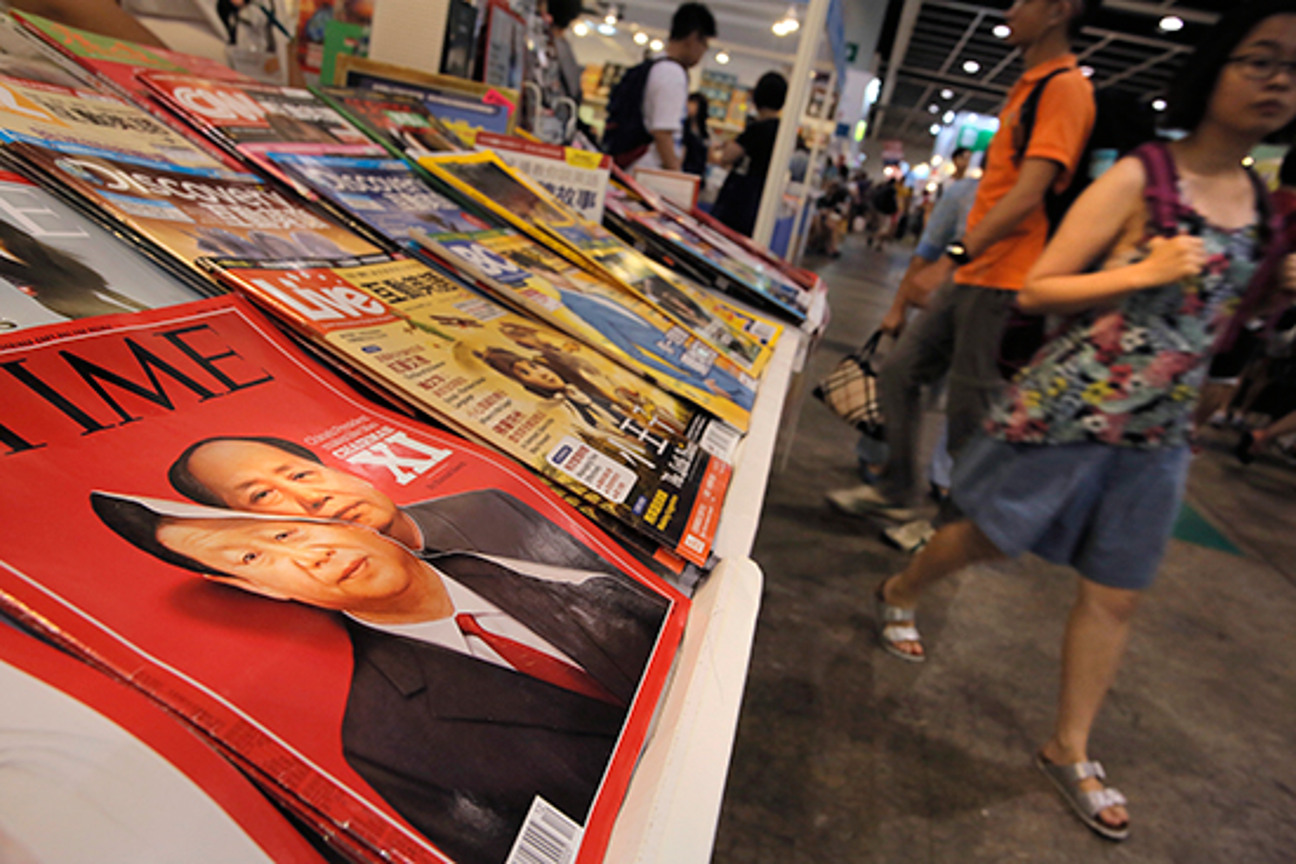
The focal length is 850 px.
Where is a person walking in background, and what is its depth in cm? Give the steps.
Location: (894, 328)
Endpoints: (898, 545), (960, 149)
Span in the image = √((960 − 898)² + (545 − 149)²) = 401 px
True span ≈ 129.9 cm
Depth = focal length × true span / span in the image = 850 × 129.9 / 401 = 275.3 cm
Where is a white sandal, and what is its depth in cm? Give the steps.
Location: (1082, 796)
Endpoints: (1035, 754), (1127, 836)
Span in the image = √((1127 − 1035)² + (836 − 754)²) = 123 px
True span ≈ 24.5 cm
Depth = focal length × true span / span in the image = 850 × 24.5 / 123 = 169.3 cm
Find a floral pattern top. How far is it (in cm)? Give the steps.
Location: (1132, 359)
Endpoints: (1009, 441), (1257, 243)
Span in the image = √((1257 − 1009)² + (441 − 243)²) = 317 px
True span ≈ 54.3 cm
Depth = focal length × true span / span in the image = 850 × 54.3 / 317 = 145.6 cm
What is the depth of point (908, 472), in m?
2.738
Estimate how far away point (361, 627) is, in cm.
61.5
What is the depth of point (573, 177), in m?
1.640
